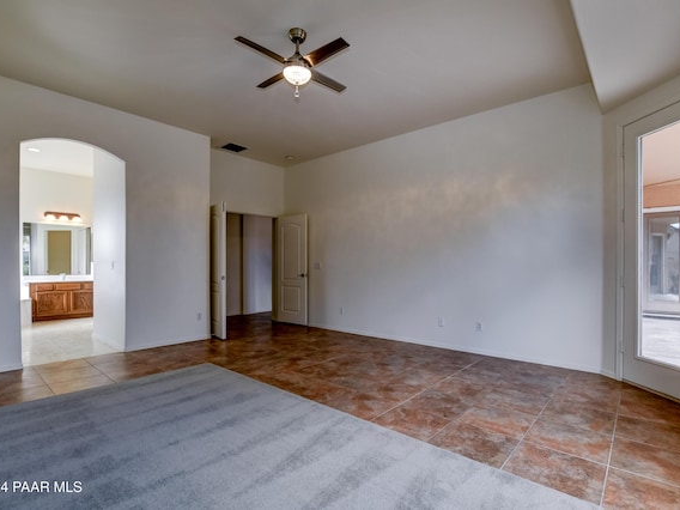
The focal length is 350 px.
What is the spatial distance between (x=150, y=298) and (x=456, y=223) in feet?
14.7

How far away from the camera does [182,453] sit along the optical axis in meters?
2.28

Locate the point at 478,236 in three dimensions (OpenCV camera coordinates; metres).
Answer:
(1.87, -0.25, 4.71)

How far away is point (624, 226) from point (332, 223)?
4.35m

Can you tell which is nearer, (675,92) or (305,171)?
(675,92)

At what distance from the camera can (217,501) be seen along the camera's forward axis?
5.96 ft

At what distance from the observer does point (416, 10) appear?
2.75 m

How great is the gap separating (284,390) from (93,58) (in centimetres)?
370

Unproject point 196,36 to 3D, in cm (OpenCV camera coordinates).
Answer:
(-125, -191, 311)

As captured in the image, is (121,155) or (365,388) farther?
(121,155)

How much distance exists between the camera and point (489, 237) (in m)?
4.61

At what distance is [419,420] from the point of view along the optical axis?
107 inches

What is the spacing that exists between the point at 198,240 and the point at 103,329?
2050mm

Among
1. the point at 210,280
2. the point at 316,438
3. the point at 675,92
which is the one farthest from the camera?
the point at 210,280

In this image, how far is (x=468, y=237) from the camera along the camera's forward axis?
4.80 meters

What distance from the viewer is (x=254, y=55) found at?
11.0 ft

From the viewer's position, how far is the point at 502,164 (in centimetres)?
452

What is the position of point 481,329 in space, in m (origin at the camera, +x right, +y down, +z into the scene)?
(1.90, 1.00, 4.67)

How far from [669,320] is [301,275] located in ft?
17.7

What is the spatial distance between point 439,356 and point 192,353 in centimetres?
331

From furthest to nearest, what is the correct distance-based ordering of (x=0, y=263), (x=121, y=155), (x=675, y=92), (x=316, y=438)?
(x=121, y=155), (x=0, y=263), (x=675, y=92), (x=316, y=438)

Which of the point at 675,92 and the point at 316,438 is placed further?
the point at 675,92

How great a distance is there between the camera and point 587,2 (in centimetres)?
218
